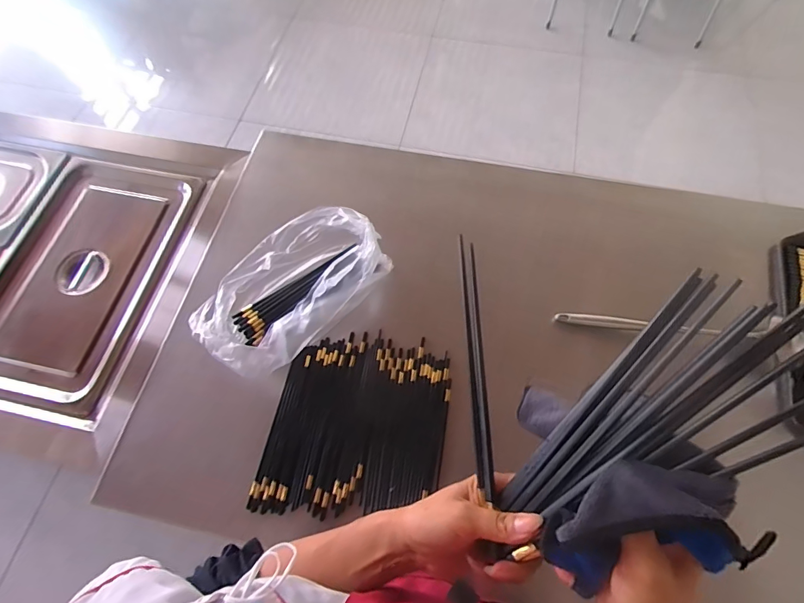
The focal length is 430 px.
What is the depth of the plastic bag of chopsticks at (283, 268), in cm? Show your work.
Opposite edges: (213, 358), (370, 221)
Real size ~ 36.4 cm
Apparent size = sqrt((370 - 213)**2 + (358 - 221)**2) = 208 px
Depth = focal length * real size / apparent size = 430 * 36.4 / 208 = 75.2 cm
